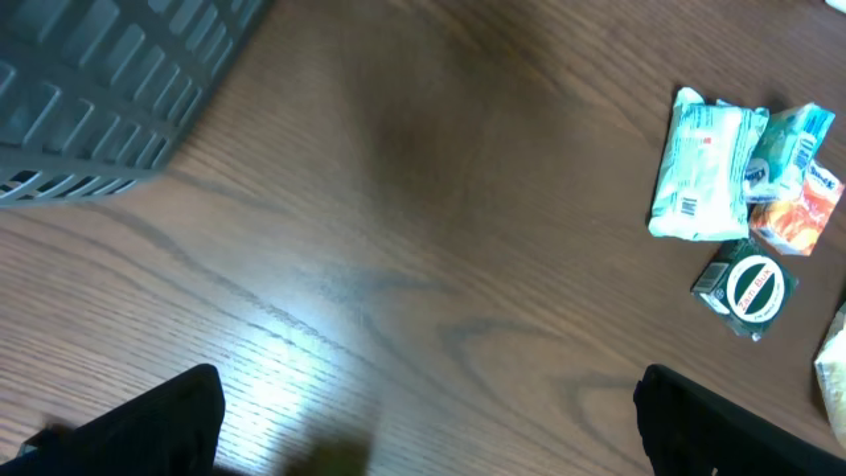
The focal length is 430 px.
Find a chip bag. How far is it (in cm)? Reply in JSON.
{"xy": [701, 213], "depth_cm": 34.4}
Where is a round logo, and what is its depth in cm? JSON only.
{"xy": [756, 278], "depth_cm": 35.7}
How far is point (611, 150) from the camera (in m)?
0.36
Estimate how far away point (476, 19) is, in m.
0.34
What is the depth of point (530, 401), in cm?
35.4
